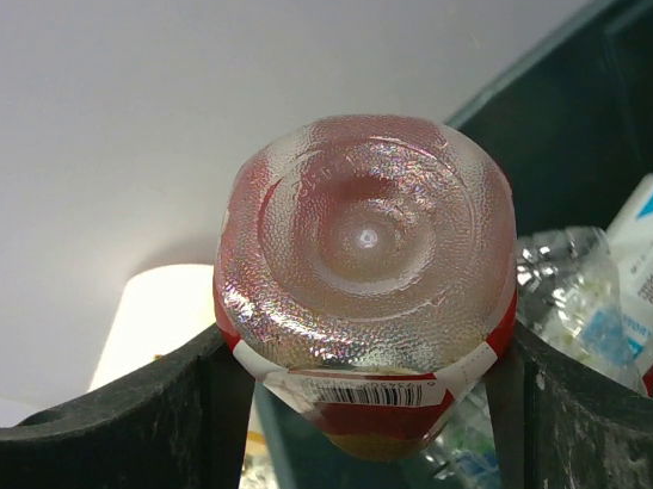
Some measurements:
Would you say pixel (201, 97) lies more than 100 cm from where the camera is? Write 1 for yes and 0 for no.

0

Find the distance between pixel (464, 429) and the camera.

29.1 cm

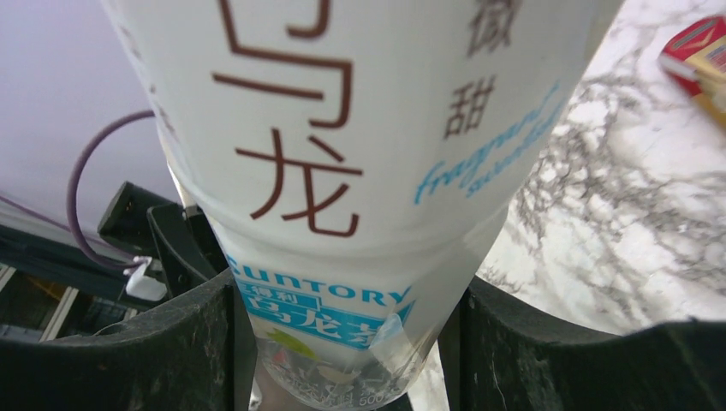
Would you say pixel (53, 18) lies more than 30 cm from where the camera is? Write 1 for yes and 0 for no.

1

Find the distance between pixel (639, 251) and the camera.

39.1 cm

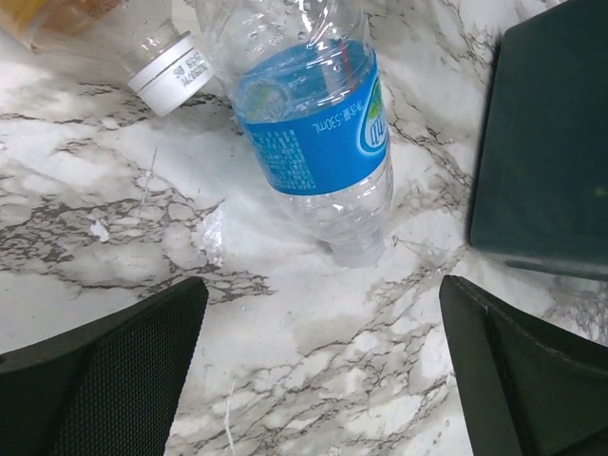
Would you say pixel (184, 43) lies more than 22 cm from where the camera is? Write 1 for yes and 0 for no.

0

Find the distance between pixel (132, 252) and the camera.

19.2 cm

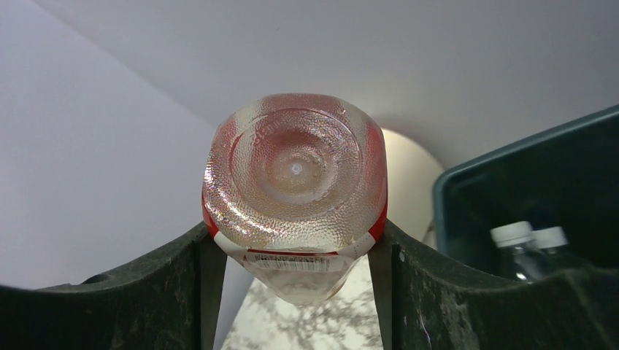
Would you say pixel (171, 170) lies more than 70 cm from where the camera is? Write 1 for yes and 0 for no.

1

Find the distance between pixel (563, 41) and the camera.

34.4 cm

